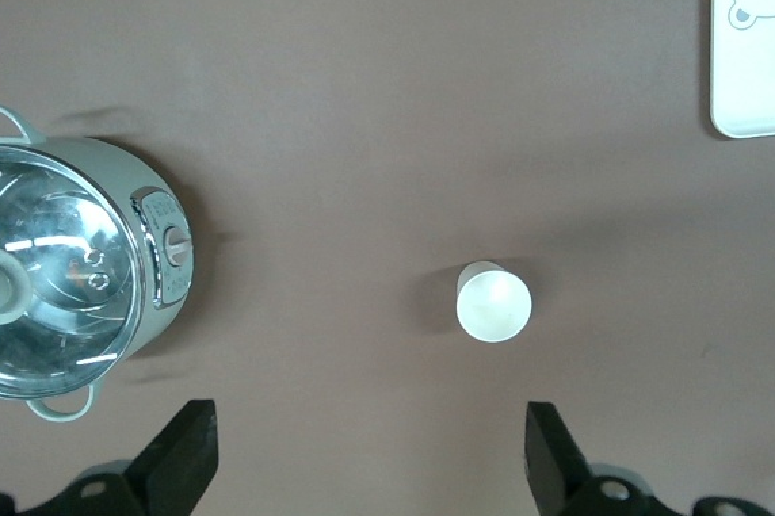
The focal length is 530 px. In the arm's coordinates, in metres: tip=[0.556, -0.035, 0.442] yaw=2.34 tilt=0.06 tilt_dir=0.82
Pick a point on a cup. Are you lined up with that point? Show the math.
Cup: pixel (495, 301)
Going straight down, the gripper lands at: (394, 228)
Error right in the picture ≈ 0.101 m
Error up in the picture ≈ -0.063 m
Picture right, in the arm's axes = (cos(yaw), sin(yaw)) = (cos(2.34), sin(2.34)) = (-0.696, 0.718)
Picture up, in the arm's axes = (-sin(yaw), cos(yaw)) = (-0.718, -0.696)
Move = error right * picture right + error up * picture up = 0.101 * (-0.696, 0.718) + (-0.063) * (-0.718, -0.696) = (-0.025, 0.116) m
Target = tip + move = (0.556, -0.035) + (-0.025, 0.116) = (0.531, 0.081) m
Distance to move = sqrt((-0.025)^2 + 0.116^2) = 0.119 m
Lined up (within 0.02 m)? 0.119 >= 0.02, so no
